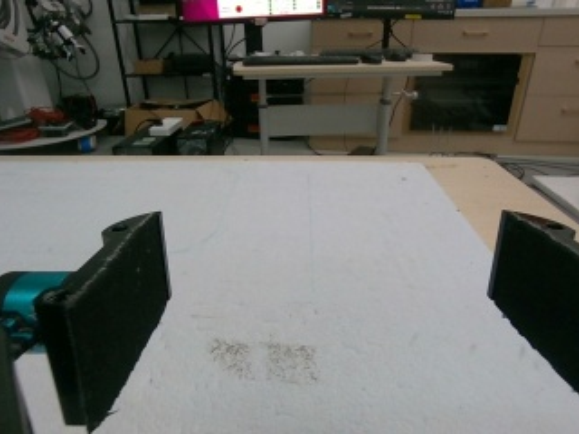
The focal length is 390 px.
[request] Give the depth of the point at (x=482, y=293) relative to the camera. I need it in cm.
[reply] I'd say 22.5 centimetres.
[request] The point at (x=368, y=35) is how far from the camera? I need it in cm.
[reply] 229.9 centimetres from the camera.
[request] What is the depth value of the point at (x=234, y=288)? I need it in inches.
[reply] Around 9.2 inches.
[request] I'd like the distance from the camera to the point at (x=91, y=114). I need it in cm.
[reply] 282.0 centimetres.
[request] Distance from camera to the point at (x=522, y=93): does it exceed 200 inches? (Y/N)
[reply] N.
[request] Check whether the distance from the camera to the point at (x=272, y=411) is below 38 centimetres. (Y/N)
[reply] Y.
